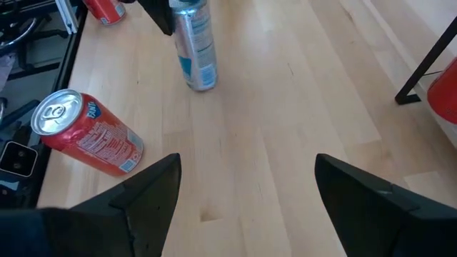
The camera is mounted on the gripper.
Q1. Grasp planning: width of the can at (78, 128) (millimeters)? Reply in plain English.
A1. Side to side, the width of the can at (78, 128) is about 63 mm.

